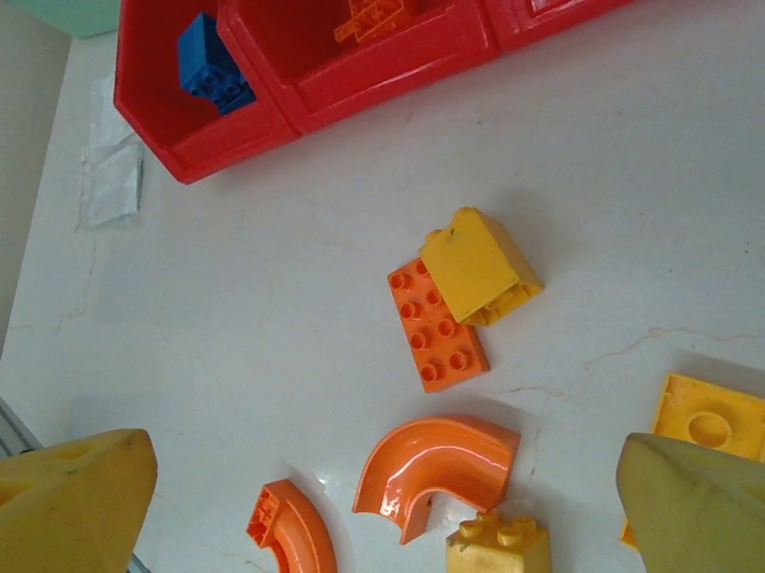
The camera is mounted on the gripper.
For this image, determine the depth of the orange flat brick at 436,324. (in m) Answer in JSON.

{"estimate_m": 0.220}

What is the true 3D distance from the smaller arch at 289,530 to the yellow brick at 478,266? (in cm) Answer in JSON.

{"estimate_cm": 18.1}

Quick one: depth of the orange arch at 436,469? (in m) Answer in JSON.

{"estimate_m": 0.211}

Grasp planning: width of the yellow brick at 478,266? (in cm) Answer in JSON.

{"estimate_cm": 4.1}

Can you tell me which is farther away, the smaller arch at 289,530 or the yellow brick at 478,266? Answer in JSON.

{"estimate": "smaller arch"}

